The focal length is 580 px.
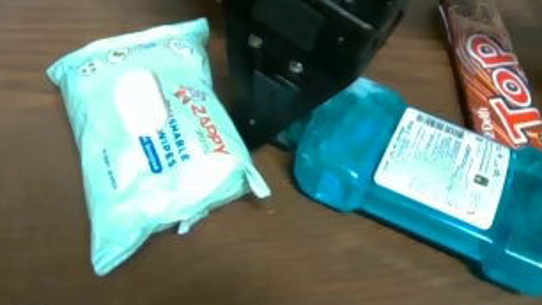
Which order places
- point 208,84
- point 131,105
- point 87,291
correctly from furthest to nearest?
point 208,84 → point 131,105 → point 87,291

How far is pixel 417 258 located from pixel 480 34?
0.589 ft

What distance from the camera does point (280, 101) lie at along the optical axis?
266 millimetres

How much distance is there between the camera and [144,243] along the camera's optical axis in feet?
0.857

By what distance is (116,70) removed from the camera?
0.936ft

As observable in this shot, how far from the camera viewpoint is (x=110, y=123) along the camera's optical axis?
10.42 inches

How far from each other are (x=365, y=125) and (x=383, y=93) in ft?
0.090

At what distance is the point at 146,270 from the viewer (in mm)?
253

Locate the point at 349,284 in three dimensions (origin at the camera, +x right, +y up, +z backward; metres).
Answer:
(0.036, -0.060, -0.261)

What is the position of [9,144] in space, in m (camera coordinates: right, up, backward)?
(-0.125, 0.004, -0.288)

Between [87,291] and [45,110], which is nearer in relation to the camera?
[87,291]

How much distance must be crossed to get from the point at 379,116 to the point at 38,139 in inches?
6.66

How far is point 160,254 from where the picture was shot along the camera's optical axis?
25.9 centimetres

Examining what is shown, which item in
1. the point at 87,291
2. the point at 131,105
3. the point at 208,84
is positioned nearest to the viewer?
the point at 87,291

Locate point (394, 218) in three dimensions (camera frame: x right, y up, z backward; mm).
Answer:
(59, -31, -269)

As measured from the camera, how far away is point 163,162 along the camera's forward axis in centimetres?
25.1

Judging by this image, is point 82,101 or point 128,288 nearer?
point 128,288

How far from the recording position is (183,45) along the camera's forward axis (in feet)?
0.999

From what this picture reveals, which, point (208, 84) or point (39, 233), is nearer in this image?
point (39, 233)

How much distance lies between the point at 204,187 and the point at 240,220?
1.37 inches

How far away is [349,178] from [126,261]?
0.345 ft

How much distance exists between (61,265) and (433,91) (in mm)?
239

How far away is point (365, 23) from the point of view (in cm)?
22.0
